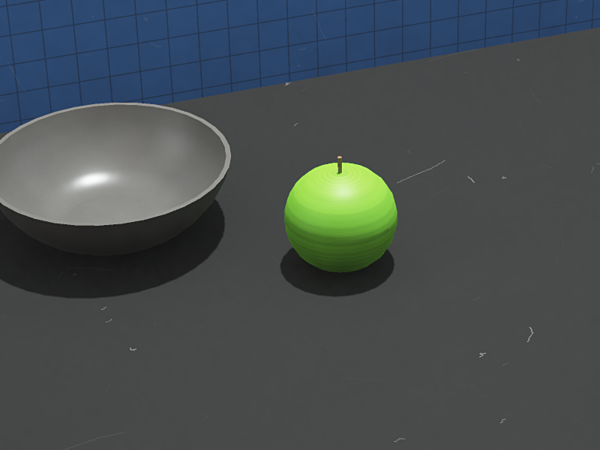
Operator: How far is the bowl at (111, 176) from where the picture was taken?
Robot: 4.0 feet
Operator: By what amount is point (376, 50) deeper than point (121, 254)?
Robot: 1.5 feet
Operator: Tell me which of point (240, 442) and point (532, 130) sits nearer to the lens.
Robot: point (240, 442)
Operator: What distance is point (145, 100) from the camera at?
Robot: 5.1 feet
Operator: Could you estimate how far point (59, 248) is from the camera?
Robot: 3.7 feet
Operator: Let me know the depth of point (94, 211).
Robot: 3.9 feet
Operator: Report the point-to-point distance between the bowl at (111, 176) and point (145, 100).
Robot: 1.1 feet
